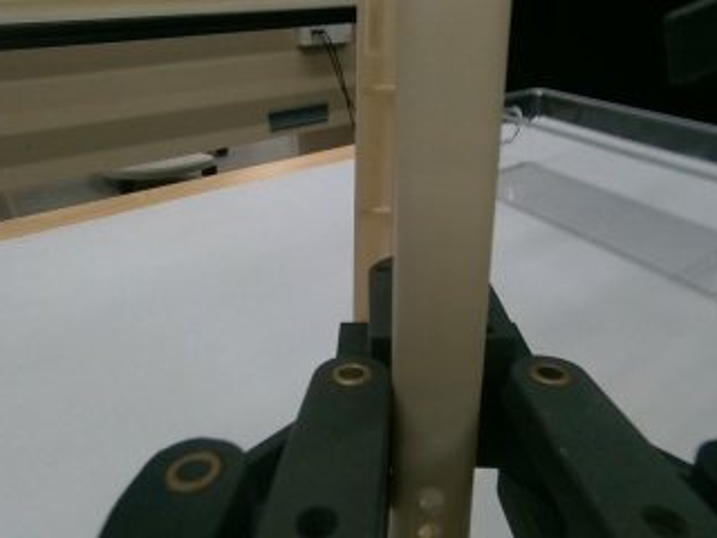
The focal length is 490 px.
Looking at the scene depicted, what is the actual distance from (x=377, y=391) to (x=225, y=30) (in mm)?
1171

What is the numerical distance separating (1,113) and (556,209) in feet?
4.375

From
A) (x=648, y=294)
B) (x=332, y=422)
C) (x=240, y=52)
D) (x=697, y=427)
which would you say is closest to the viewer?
(x=332, y=422)

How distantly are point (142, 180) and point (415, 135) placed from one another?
83.35 inches

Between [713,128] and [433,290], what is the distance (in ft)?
1.293

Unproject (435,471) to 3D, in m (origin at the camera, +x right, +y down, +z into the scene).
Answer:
(0.012, 0.031, 0.074)

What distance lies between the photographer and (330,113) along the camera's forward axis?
5.390ft

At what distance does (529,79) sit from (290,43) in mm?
711

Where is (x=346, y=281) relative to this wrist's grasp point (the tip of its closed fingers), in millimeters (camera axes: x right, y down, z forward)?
(-21, 1, 207)

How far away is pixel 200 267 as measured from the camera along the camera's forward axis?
338mm

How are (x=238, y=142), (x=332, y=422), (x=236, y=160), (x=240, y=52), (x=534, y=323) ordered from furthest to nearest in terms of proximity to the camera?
(x=236, y=160), (x=238, y=142), (x=240, y=52), (x=534, y=323), (x=332, y=422)

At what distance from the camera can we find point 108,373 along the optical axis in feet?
0.826

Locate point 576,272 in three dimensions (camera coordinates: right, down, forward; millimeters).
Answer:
(146, 2, 320)

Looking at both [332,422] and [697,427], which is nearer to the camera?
[332,422]

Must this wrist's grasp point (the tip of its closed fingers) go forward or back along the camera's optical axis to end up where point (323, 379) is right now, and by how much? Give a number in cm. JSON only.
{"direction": "back", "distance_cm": 3.8}

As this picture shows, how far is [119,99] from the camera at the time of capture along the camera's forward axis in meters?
1.305

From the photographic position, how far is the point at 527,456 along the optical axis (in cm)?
7.0

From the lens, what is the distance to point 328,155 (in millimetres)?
561

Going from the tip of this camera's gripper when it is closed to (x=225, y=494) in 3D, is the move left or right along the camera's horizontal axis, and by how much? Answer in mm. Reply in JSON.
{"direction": "left", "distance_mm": 28}

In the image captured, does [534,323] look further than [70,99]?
No

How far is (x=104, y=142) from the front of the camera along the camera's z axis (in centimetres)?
133.5

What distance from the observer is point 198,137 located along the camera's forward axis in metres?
1.461

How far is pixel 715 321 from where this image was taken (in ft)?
0.889

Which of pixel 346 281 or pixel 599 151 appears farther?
pixel 599 151

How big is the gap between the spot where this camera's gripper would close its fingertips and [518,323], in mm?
182

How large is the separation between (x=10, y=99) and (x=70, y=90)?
0.131m

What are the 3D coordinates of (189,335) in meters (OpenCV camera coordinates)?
(-0.095, 0.037, 0.277)
